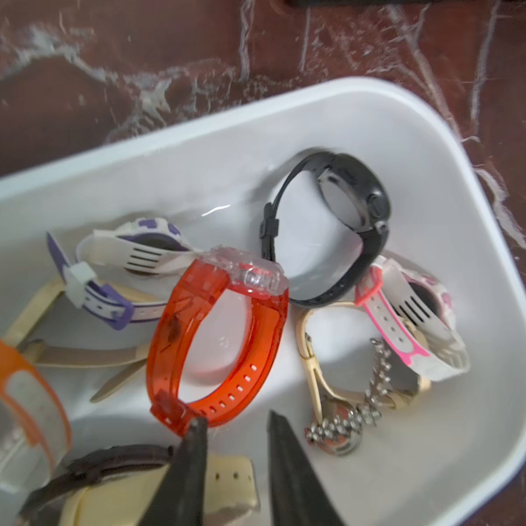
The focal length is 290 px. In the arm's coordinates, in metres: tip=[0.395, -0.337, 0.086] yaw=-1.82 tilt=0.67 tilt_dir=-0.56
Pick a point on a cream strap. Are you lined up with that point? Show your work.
Cream strap: at (227, 483)
Going straight down, the gripper lands at: (212, 388)
Gap right in the image ~ 0.001 m
Gap up in the image ~ -0.024 m
Image right, in the arm's axes = (cos(yaw), sin(yaw)) = (cos(-1.82), sin(-1.82)) = (-0.247, -0.969)
Image up, in the arm's axes = (-sin(yaw), cos(yaw)) = (0.969, -0.247)
Move = gap right * image right + gap up * image up = 0.001 * (-0.247, -0.969) + (-0.024) * (0.969, -0.247) = (-0.024, 0.005) m
Target = tip + move = (0.395, -0.337) + (-0.024, 0.005) = (0.371, -0.332) m
Distance to move = sqrt((-0.024)**2 + 0.005**2) = 0.025 m
Lined up (within 0.02 m)? 0.025 >= 0.02, so no
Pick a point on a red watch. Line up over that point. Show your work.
Red watch: at (169, 336)
Going straight down, the gripper lands at: (212, 388)
Gap right in the image ~ -0.022 m
Gap up in the image ~ 0.025 m
Image right, in the arm's axes = (cos(yaw), sin(yaw)) = (cos(-1.82), sin(-1.82)) = (-0.247, -0.969)
Image up, in the arm's axes = (-sin(yaw), cos(yaw)) = (0.969, -0.247)
Move = gap right * image right + gap up * image up = -0.022 * (-0.247, -0.969) + 0.025 * (0.969, -0.247) = (0.030, 0.015) m
Target = tip + move = (0.395, -0.337) + (0.030, 0.015) = (0.425, -0.322) m
Distance to move = sqrt(0.030**2 + 0.015**2) = 0.034 m
Lined up before moving (within 0.02 m)? 0.034 >= 0.02, so no
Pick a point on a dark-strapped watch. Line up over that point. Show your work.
Dark-strapped watch: at (108, 460)
Going straight down, the gripper lands at: (212, 388)
Gap right in the image ~ -0.046 m
Gap up in the image ~ -0.025 m
Image right, in the arm's axes = (cos(yaw), sin(yaw)) = (cos(-1.82), sin(-1.82)) = (-0.247, -0.969)
Image up, in the arm's axes = (-sin(yaw), cos(yaw)) = (0.969, -0.247)
Move = gap right * image right + gap up * image up = -0.046 * (-0.247, -0.969) + (-0.025) * (0.969, -0.247) = (-0.013, 0.051) m
Target = tip + move = (0.395, -0.337) + (-0.013, 0.051) = (0.382, -0.286) m
Distance to move = sqrt((-0.013)**2 + 0.051**2) = 0.053 m
Lined up before moving (within 0.02 m)? 0.053 >= 0.02, so no
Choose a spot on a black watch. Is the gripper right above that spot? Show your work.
Black watch: at (359, 204)
Going straight down, the gripper lands at: (212, 388)
Gap right in the image ~ 0.069 m
Gap up in the image ~ 0.085 m
Image right, in the arm's axes = (cos(yaw), sin(yaw)) = (cos(-1.82), sin(-1.82)) = (-0.247, -0.969)
Image up, in the arm's axes = (-sin(yaw), cos(yaw)) = (0.969, -0.247)
Move = gap right * image right + gap up * image up = 0.069 * (-0.247, -0.969) + 0.085 * (0.969, -0.247) = (0.065, -0.088) m
Target = tip + move = (0.395, -0.337) + (0.065, -0.088) = (0.460, -0.425) m
Distance to move = sqrt(0.065**2 + (-0.088)**2) = 0.109 m
Lined up (within 0.02 m)? 0.109 >= 0.02, so no
